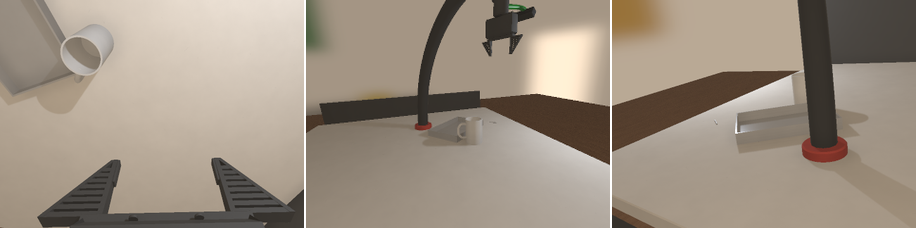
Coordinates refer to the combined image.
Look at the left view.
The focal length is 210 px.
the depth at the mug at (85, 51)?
Around 0.445 metres.
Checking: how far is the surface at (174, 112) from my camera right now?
Around 0.525 metres.
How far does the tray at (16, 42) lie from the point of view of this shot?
Around 0.447 metres.
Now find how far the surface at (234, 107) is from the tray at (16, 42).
Around 0.498 metres.
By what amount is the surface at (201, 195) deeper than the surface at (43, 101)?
Around 0.173 metres.
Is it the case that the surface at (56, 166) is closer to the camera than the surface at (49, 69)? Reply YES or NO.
NO.
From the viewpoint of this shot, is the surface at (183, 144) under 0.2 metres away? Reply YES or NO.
NO.
